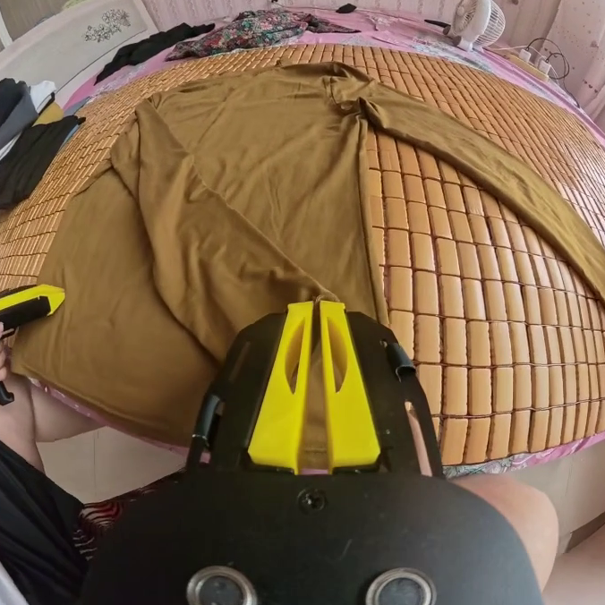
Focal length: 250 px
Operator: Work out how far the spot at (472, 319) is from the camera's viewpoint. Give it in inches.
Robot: 7.5 in
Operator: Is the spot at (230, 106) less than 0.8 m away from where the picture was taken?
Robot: yes
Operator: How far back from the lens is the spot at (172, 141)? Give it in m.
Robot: 0.301 m
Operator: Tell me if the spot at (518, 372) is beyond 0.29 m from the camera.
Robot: no
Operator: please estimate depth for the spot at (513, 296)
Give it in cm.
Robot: 19.1 cm
